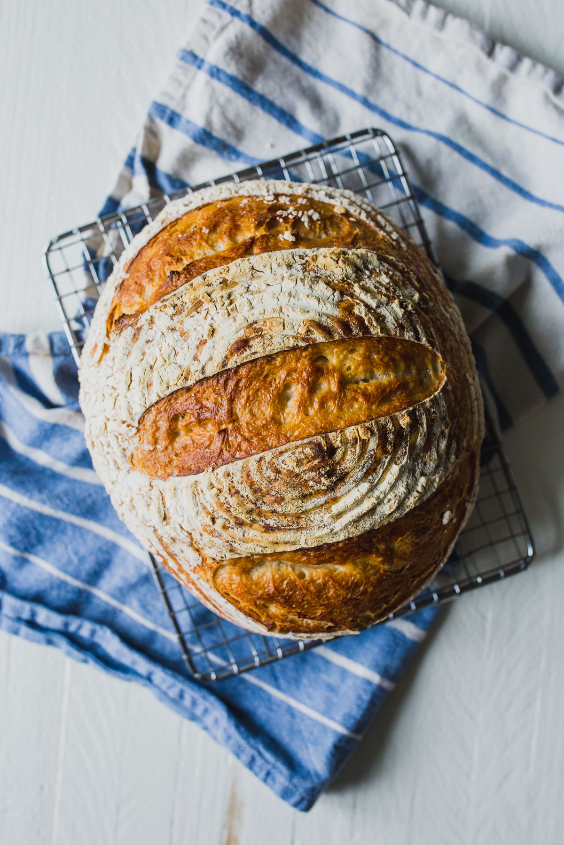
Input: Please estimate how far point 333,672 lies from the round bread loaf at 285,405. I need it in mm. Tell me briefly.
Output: From point 333,672 to the round bread loaf at 285,405 it is 222 mm.
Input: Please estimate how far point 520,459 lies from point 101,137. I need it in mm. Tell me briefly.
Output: From point 520,459 to point 101,137 it is 353 mm.
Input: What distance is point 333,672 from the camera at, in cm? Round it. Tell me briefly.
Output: In camera coordinates, point 333,672 has a depth of 62 cm.
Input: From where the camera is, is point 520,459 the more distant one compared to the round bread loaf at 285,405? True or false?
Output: True
